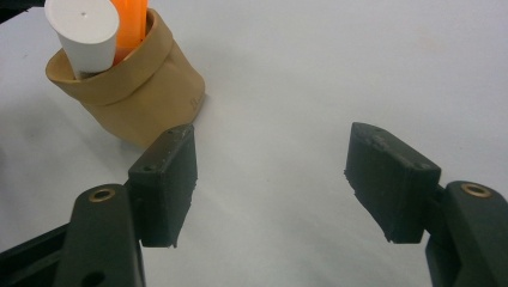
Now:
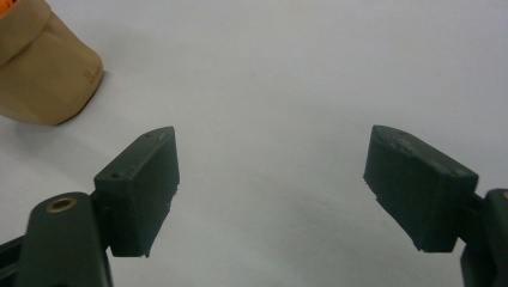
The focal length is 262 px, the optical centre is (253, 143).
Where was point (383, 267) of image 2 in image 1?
out of view
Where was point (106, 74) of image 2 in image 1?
[206, 98]
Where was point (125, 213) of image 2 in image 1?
on the gripper
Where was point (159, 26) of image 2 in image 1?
[263, 50]
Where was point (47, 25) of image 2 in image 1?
[168, 55]
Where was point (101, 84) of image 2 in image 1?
[200, 108]
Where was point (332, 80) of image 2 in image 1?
[479, 154]
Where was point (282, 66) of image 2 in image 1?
[409, 122]
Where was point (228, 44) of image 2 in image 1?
[341, 83]
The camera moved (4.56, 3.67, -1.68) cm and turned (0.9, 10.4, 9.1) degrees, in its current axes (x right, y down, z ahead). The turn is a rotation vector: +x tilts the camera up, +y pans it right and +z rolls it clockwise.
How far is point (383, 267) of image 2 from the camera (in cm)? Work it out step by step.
Same point in image 1: out of view, so can't triangulate
Depth ≈ 12.2 cm
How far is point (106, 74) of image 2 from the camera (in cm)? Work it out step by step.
Same point in image 1: (206, 98)
Lens distortion: small
Corrected for the turn = (206, 98) rotated by (-0.9, -10.4, -9.1) degrees = (148, 112)
Disparity in x = 148 − 106 = 42 px
Pixels from centre = 148 − 253 = -105 px
Depth = (focal length × move right − pixels from centre × move ahead) ÷ disparity = (262 × 4.56 − (-105) × (-1.68)) ÷ 42 = (1194.72 − 176.4) ÷ 42 = 1018.32 ÷ 42 = 24.2 cm
